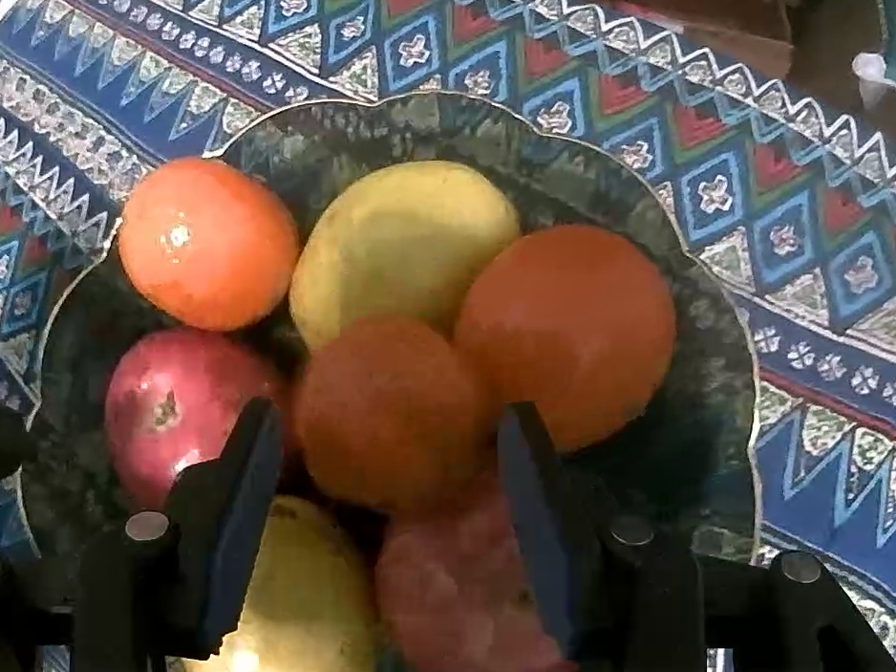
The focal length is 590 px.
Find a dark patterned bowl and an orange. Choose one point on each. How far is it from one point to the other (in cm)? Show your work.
Dark patterned bowl: pixel (709, 313), depth: about 15.1 cm
Orange: pixel (394, 408), depth: about 14.1 cm
Difference in the image plane: about 9.3 cm
Depth difference = 15.1 - 14.1 = 1.0 cm
Total distance = sqrt(difference in the image plane^2 + depth difference^2) = sqrt(9.3^2 + 1.0^2) = 9.4 cm
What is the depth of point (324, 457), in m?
0.14
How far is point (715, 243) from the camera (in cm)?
20.0
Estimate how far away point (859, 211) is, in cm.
18.0
